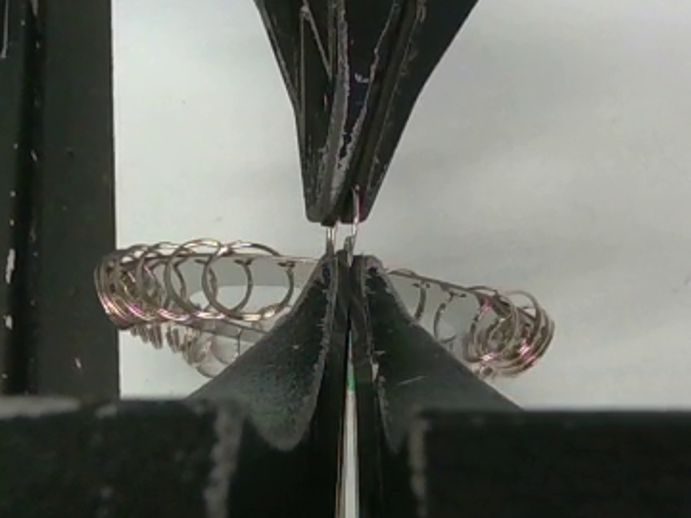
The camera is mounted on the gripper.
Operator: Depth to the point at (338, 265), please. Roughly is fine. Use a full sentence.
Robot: The camera sees the point at (338, 265) at a depth of 0.14 meters.
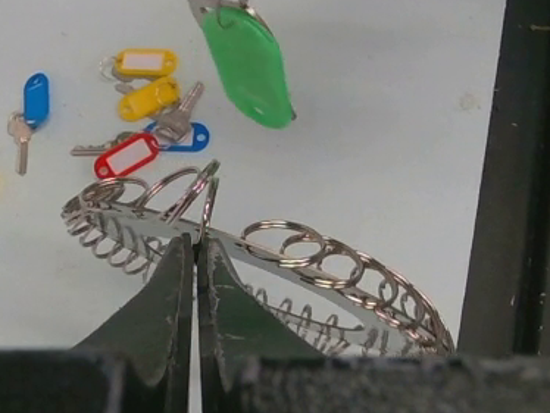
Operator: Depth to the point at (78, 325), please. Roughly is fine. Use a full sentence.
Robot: The camera sees the point at (78, 325) at a depth of 0.37 meters.
